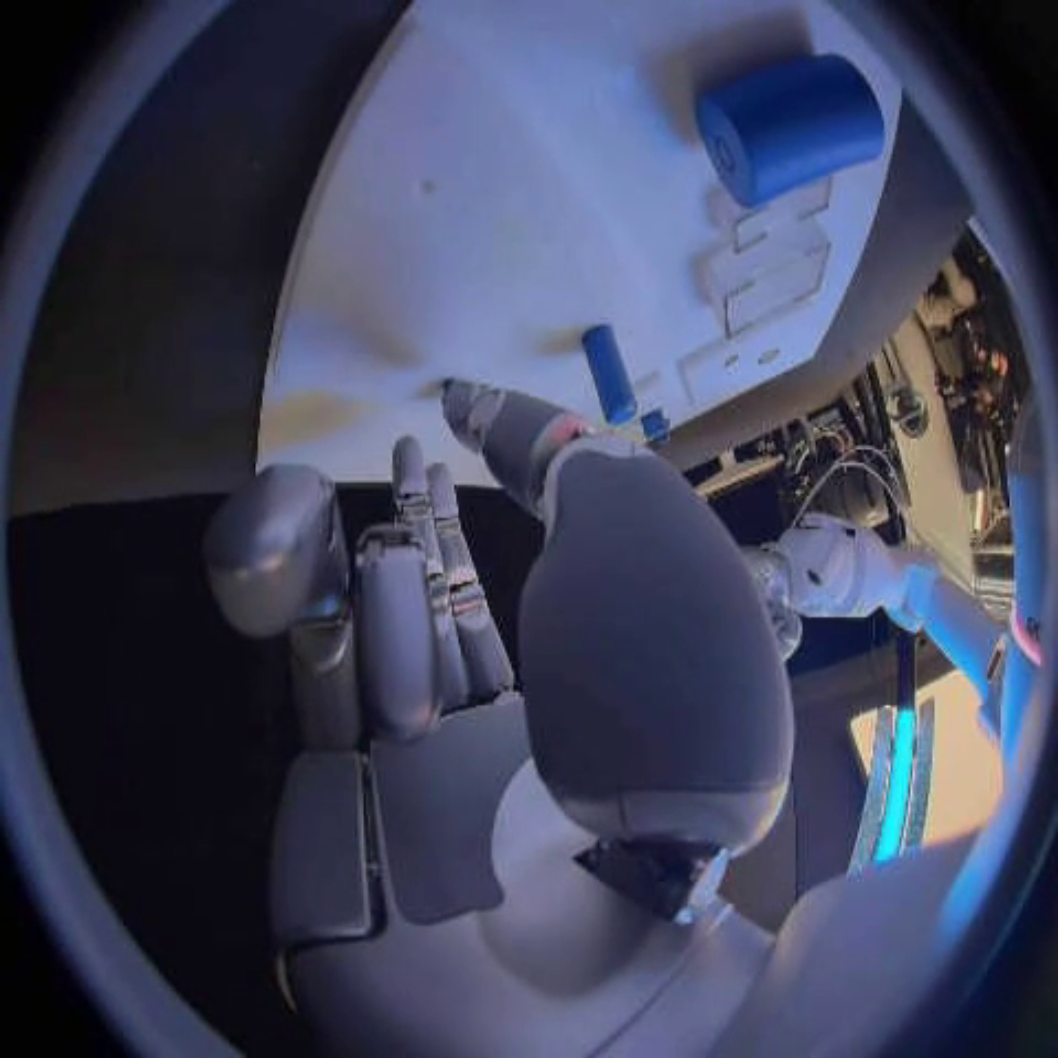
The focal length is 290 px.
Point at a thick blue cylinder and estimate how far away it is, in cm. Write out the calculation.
Pixel: (616, 391)
Edges: (595, 326), (624, 421)
Apparent span = sqrt((624 - 595)^2 + (421 - 326)^2) = 99 px
Physical span ≈ 4.0 cm
Distance = focal length * physical span / apparent span = 290 * 4.0 / 99 = 11.7 cm
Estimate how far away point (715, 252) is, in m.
0.10
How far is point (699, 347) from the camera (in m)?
0.17
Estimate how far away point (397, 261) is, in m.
0.07
